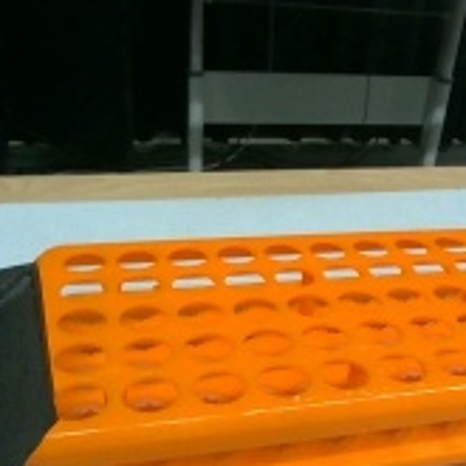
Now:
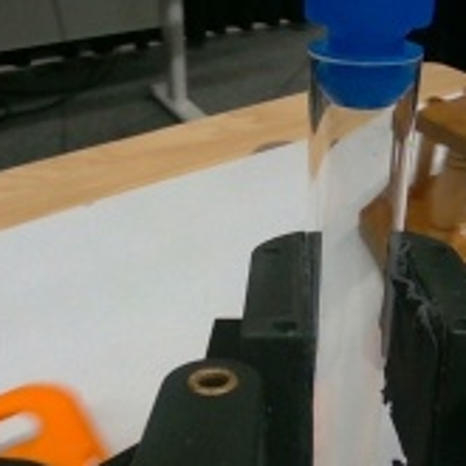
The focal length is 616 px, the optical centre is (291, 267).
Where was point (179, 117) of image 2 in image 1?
hidden
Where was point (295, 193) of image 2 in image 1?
out of view
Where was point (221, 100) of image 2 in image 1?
hidden
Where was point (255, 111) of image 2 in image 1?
out of view
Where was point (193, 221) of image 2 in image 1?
out of view
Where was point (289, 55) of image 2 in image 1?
out of view
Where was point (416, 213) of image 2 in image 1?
out of view
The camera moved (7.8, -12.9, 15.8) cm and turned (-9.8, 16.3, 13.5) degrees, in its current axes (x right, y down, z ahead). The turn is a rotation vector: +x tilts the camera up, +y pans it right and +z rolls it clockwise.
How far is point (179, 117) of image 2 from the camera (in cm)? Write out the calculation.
Same point in image 1: hidden, so can't triangulate
Depth ≈ 177.6 cm
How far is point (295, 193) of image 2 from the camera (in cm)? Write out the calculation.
Same point in image 1: out of view, so can't triangulate
Depth ≈ 36.8 cm
